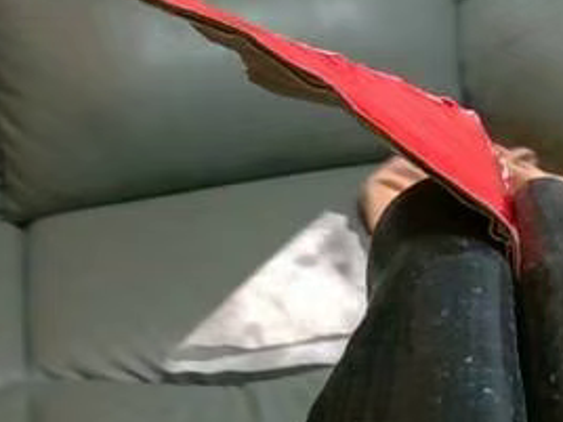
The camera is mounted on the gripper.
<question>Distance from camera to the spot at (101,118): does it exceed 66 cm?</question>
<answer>yes</answer>
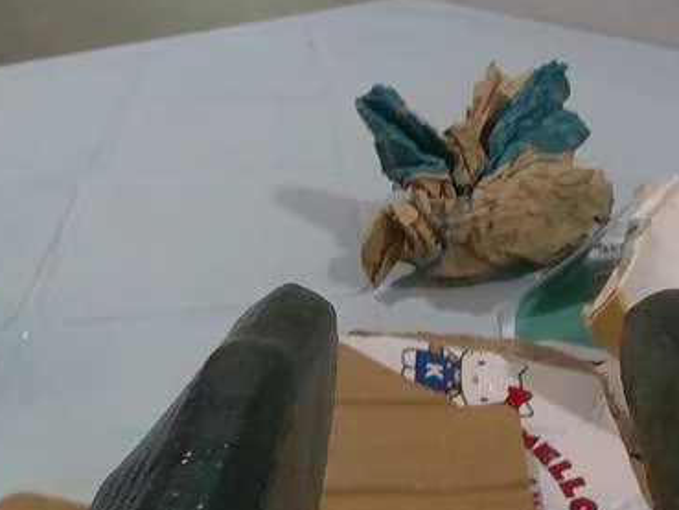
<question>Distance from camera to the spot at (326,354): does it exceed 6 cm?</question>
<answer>yes</answer>
